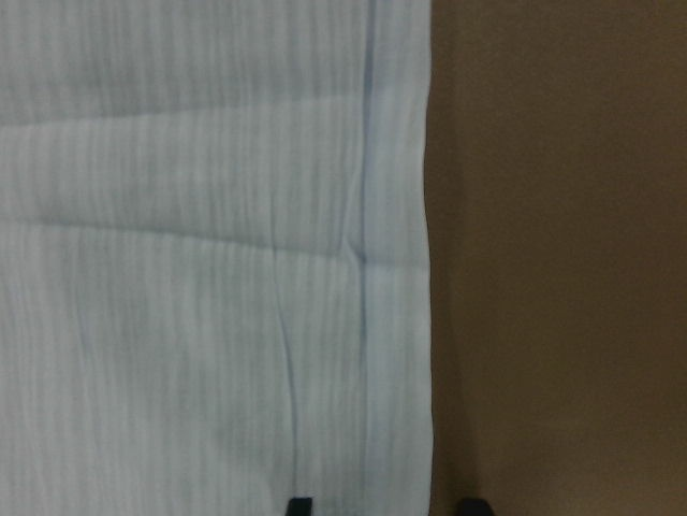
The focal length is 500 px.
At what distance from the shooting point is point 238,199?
138mm

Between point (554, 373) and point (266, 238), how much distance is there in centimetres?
9.0

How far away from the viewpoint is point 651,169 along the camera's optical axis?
0.13 metres

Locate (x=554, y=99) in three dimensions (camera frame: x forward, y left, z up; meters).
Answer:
(0.130, -0.055, 0.041)

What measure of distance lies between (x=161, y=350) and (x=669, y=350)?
0.14 metres

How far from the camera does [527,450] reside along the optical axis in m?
0.15

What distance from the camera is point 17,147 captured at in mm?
139

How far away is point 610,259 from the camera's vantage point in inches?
5.34

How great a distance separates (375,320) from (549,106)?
0.242ft

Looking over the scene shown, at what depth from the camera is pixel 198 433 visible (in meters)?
0.15

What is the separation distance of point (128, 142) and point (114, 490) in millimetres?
107

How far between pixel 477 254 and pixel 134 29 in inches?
4.36

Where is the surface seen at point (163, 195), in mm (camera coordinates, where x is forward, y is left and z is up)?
(138, 50, 17)

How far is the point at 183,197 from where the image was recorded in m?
0.14

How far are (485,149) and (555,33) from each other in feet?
0.11

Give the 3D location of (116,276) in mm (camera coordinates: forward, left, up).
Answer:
(143, 66, -6)

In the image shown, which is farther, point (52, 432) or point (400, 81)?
point (52, 432)

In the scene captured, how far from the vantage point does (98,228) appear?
0.14 metres

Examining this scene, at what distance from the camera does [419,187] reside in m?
0.13
